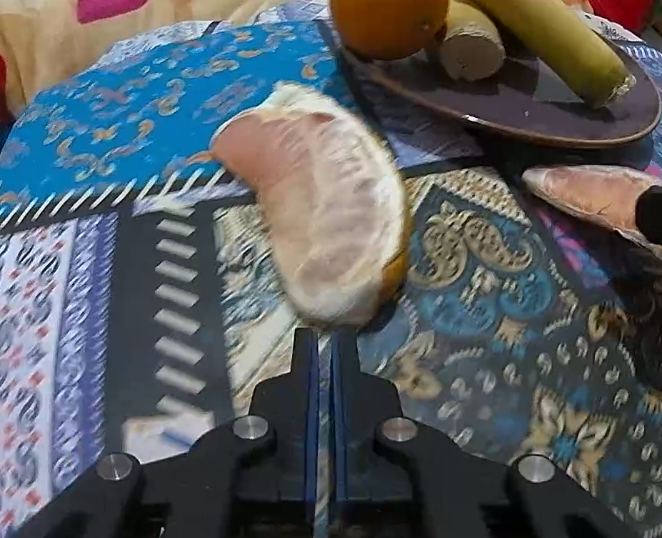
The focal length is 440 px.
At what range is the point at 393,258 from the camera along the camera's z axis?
0.417ft

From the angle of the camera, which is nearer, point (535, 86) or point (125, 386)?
point (125, 386)

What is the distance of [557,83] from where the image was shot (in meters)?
0.22

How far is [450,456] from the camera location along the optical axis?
73 millimetres

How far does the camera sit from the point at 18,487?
0.307 feet

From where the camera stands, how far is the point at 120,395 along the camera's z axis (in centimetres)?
11.6

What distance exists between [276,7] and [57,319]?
36.8 cm

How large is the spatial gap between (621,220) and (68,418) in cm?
19.4

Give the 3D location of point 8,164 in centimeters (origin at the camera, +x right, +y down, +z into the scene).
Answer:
(-17.1, -5.1, 18.2)

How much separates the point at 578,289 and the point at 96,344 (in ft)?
0.54

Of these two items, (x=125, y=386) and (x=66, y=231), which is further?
(x=66, y=231)

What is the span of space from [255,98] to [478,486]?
19.4 centimetres

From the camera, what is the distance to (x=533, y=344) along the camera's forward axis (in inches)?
5.03

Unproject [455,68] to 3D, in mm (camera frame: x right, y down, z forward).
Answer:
(65, -102, 204)

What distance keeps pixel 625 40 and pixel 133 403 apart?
42.4 centimetres

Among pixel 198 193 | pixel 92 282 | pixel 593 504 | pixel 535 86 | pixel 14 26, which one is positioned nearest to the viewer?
pixel 593 504

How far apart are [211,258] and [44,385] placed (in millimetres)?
73

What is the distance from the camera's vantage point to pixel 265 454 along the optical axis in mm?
76

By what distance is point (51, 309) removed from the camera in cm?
13.2

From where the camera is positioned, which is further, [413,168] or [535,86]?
[535,86]

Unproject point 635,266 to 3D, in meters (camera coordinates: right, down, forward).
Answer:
(0.121, 0.002, 0.145)

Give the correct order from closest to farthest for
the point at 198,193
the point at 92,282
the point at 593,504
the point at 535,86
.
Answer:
1. the point at 593,504
2. the point at 92,282
3. the point at 198,193
4. the point at 535,86

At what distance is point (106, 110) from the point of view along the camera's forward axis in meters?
0.20
